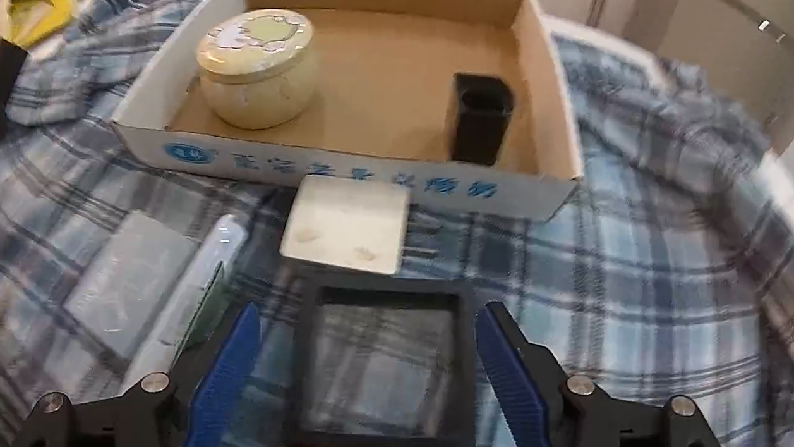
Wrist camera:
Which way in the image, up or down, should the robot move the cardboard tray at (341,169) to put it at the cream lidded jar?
up

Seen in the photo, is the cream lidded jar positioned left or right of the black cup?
left

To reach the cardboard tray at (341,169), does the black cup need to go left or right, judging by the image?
left

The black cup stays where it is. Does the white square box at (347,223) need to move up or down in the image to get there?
up

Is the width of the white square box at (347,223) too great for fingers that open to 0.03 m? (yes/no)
yes

